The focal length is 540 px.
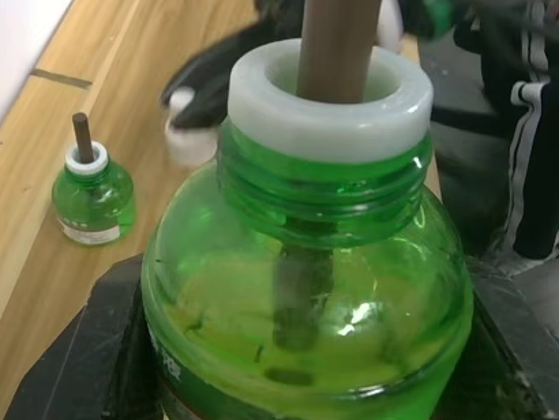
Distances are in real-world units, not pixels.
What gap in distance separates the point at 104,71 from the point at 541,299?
34.5 centimetres

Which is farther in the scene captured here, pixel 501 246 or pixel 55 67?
pixel 501 246

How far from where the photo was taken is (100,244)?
0.292 metres

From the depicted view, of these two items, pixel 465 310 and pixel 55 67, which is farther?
pixel 55 67

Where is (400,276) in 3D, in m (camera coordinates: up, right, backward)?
(-0.008, 0.014, -0.064)

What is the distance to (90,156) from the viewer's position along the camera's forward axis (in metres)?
0.260

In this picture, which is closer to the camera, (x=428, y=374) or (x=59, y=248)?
(x=428, y=374)

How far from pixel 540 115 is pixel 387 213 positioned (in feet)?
3.243

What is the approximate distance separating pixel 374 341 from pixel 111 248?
9.88 inches

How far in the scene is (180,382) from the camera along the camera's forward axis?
0.066m

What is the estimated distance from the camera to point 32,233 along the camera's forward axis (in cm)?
29.1

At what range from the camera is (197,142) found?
0.275m

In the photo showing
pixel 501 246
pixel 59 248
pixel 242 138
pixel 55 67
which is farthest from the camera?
pixel 501 246

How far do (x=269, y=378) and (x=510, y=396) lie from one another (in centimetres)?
2.8

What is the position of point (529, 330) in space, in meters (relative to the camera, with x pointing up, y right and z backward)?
(-0.015, 0.031, -0.068)

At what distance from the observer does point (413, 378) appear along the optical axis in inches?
2.57

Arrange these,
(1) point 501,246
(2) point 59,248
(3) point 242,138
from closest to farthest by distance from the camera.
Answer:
1. (3) point 242,138
2. (2) point 59,248
3. (1) point 501,246

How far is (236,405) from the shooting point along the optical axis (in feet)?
0.206

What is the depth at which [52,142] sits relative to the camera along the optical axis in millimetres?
337

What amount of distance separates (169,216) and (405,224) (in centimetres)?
3.0

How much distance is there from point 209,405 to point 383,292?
2.5 centimetres

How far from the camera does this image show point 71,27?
418mm

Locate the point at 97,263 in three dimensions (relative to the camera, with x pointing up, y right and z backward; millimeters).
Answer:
(-29, -98, -284)
